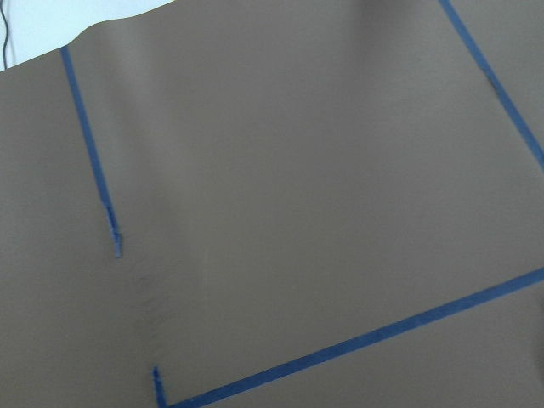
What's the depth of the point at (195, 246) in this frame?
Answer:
37.7 centimetres
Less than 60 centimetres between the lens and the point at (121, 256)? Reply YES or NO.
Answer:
YES
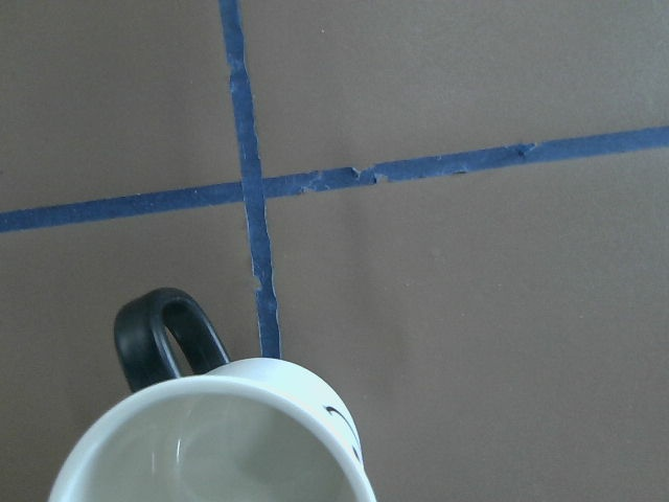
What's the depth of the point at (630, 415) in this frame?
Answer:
21.9 centimetres
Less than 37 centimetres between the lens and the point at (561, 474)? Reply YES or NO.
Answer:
YES
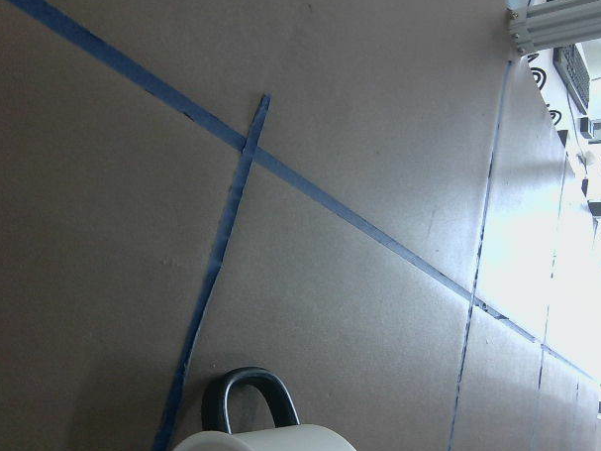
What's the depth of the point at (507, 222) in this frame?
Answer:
67.0 centimetres
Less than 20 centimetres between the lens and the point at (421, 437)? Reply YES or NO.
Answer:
NO
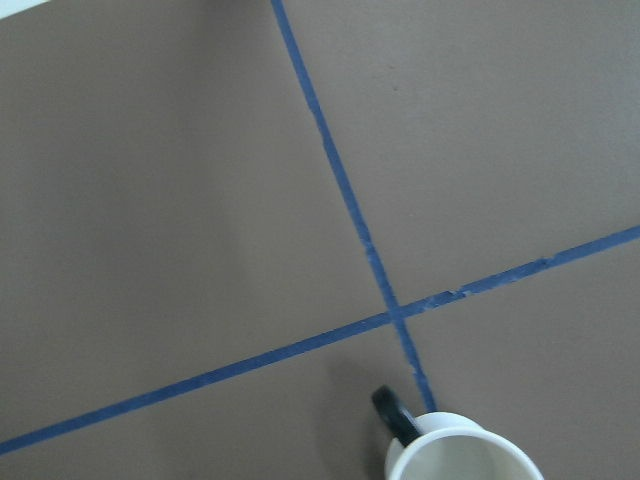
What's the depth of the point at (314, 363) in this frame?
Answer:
37.8 centimetres
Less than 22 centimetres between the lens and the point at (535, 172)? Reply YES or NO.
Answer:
NO
